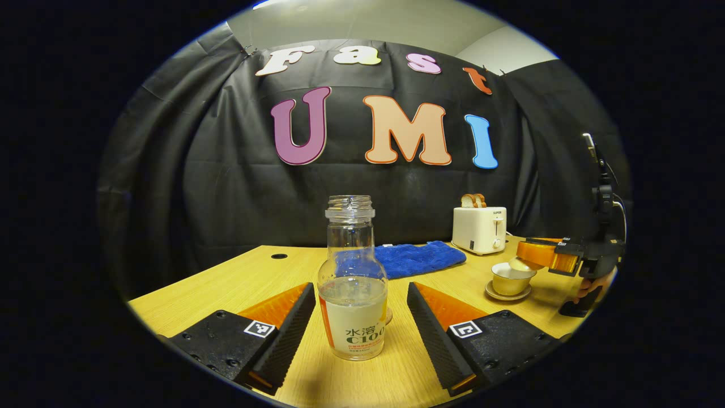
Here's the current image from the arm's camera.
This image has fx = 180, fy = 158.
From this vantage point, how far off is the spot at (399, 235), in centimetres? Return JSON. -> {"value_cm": 63.9}
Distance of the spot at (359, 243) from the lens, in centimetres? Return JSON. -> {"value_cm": 13.0}
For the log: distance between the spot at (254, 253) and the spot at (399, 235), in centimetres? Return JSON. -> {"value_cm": 51.6}
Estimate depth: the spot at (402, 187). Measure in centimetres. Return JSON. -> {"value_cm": 62.3}
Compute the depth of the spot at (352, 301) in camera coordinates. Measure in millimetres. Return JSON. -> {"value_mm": 119}
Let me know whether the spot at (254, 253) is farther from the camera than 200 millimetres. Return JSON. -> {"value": true}
